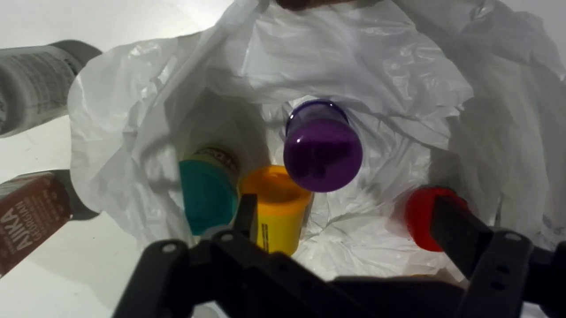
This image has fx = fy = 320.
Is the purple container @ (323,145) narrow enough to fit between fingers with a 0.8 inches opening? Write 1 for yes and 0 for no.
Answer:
0
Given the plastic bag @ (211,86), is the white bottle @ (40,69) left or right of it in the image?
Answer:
left
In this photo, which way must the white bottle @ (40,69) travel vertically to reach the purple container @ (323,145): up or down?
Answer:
down
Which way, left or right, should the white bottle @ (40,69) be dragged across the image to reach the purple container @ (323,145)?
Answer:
right
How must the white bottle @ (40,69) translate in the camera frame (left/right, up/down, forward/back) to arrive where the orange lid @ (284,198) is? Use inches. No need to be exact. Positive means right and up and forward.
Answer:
[6, -3, 1]
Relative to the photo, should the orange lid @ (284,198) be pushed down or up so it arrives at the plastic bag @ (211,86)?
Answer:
up
